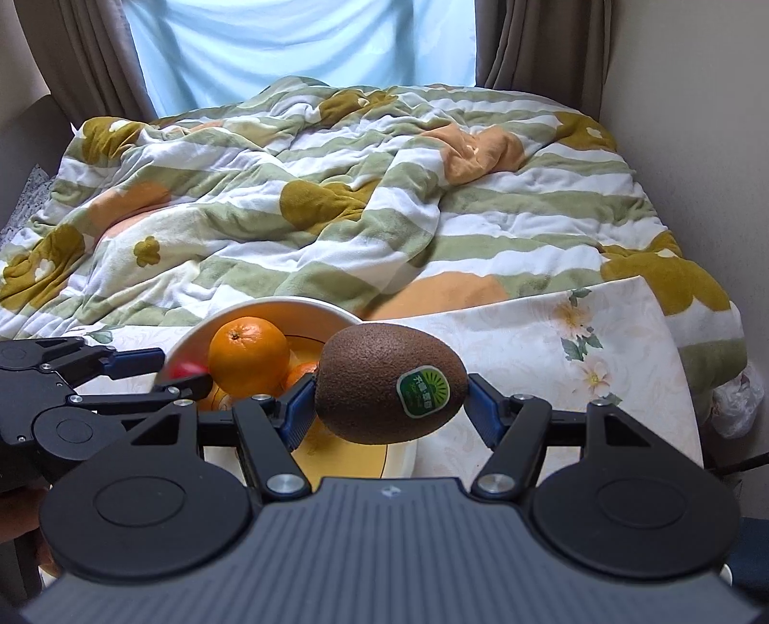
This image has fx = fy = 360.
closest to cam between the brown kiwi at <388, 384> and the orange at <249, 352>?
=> The brown kiwi.
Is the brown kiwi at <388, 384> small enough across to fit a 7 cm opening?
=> Yes.
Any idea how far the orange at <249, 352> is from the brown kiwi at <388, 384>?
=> 5.2 in.
